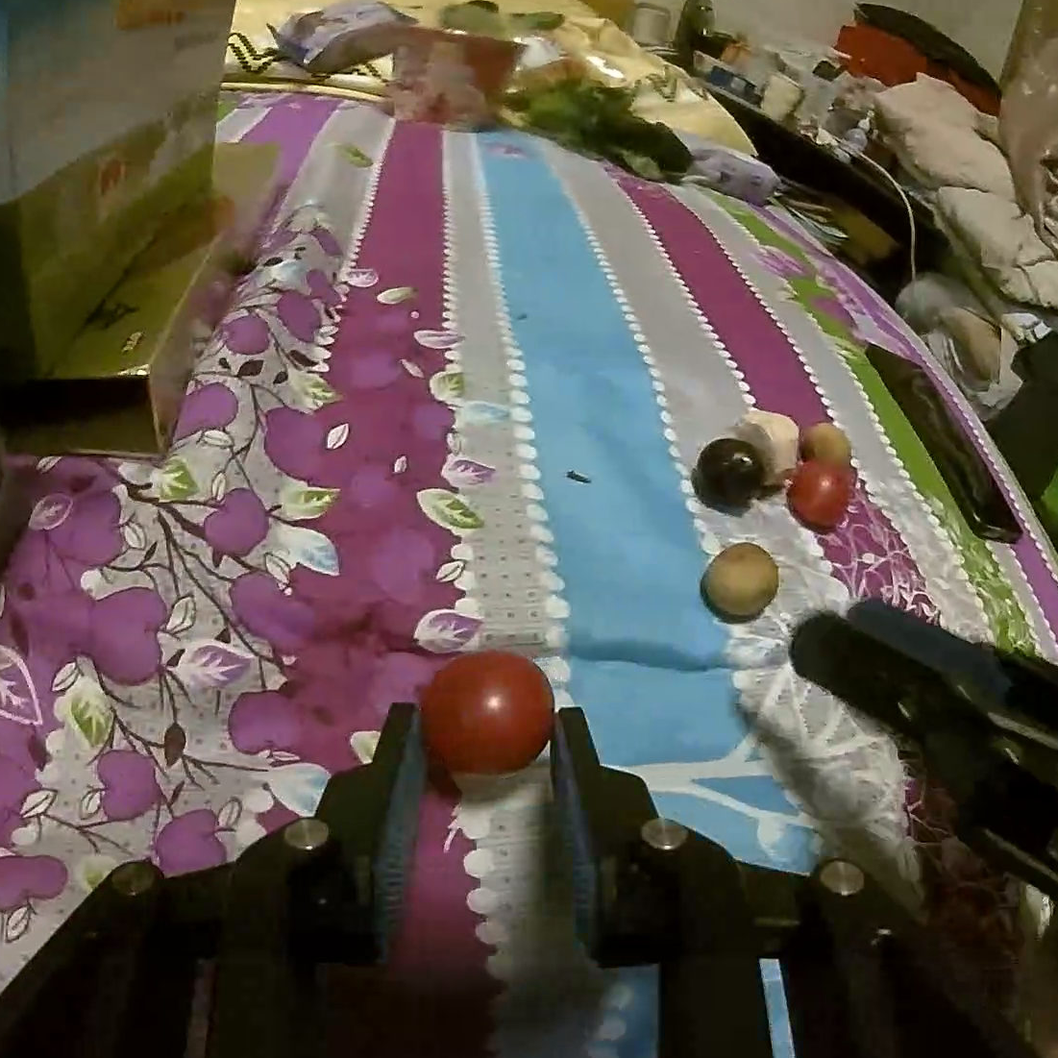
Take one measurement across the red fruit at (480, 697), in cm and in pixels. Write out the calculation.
Real size ≈ 2.5 cm
Edge pixels: (466, 655), (507, 773)
Size in pixels = √((507 − 466)² + (773 − 655)²) = 125 px
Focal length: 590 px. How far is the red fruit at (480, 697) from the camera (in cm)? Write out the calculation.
Distance from the camera = focal length × real size ÷ size in pixels = 590 × 2.5 ÷ 125 = 11.8 cm
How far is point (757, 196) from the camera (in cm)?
55.4
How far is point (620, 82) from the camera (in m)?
0.509
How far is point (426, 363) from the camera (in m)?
0.204
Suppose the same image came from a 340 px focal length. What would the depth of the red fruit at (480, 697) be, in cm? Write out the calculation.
Distance from the camera = focal length × real size ÷ size in pixels = 340 × 2.5 ÷ 125 = 6.8 cm
